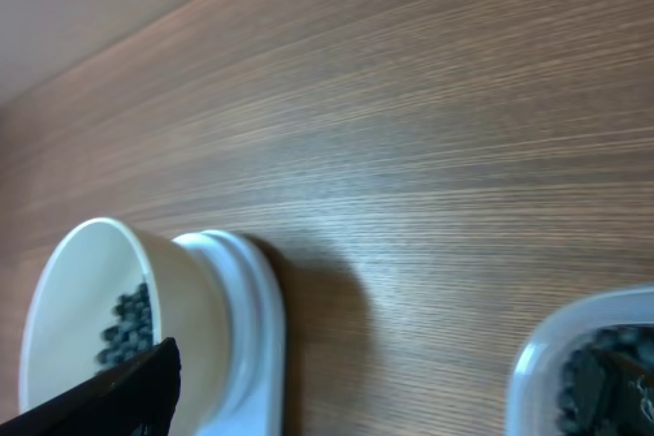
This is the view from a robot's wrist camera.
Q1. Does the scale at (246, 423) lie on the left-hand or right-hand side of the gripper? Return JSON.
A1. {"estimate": "left"}

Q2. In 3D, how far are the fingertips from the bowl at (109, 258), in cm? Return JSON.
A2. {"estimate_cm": 30.1}

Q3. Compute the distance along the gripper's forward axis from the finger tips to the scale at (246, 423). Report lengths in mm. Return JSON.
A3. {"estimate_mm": 127}

